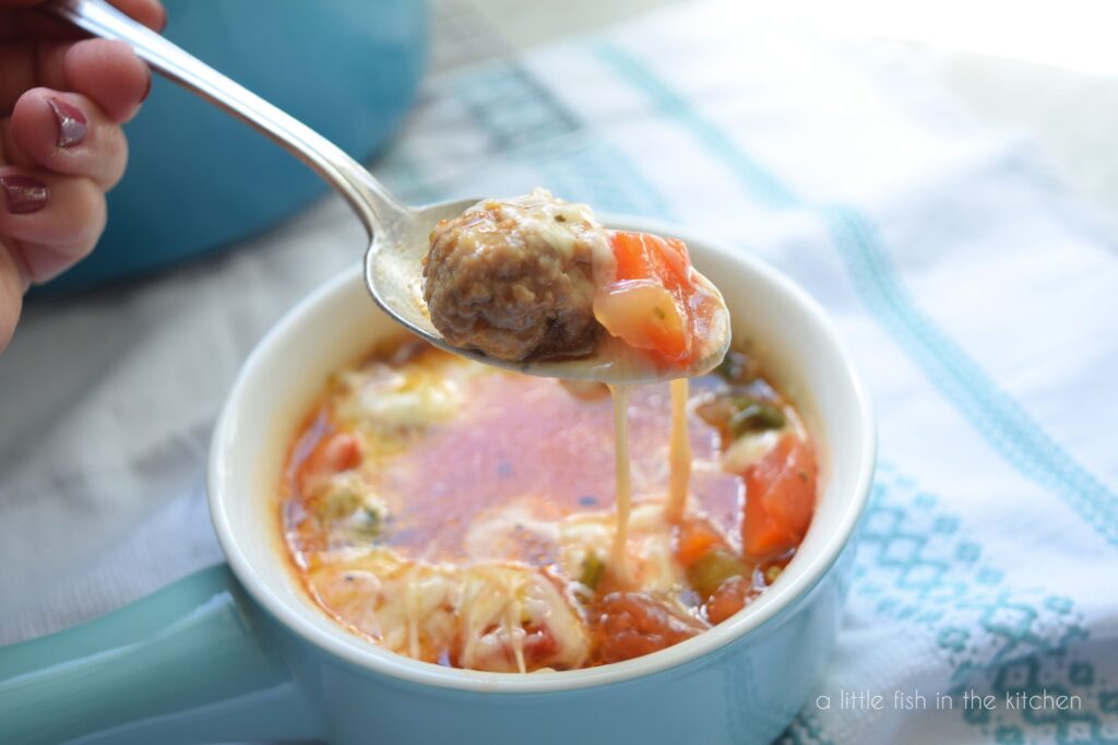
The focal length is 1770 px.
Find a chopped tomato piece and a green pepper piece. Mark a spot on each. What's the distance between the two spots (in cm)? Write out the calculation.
Chopped tomato piece: at (650, 296), depth ≈ 28.9 cm
Green pepper piece: at (714, 570), depth ≈ 31.9 cm
Gap across the image ≈ 5.0 cm
Depth gap = 31.9 − 28.9 = 3.0 cm
Straight-line distance = √(gap across the image² + depth gap²) = √(5.0² + 3.0²) = 5.8 cm
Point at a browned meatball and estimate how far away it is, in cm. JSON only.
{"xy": [515, 279], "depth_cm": 28.3}
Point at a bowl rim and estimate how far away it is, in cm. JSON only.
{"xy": [584, 676], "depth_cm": 27.7}
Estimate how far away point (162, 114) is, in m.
0.407
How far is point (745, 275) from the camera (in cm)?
34.9
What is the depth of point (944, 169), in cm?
44.7
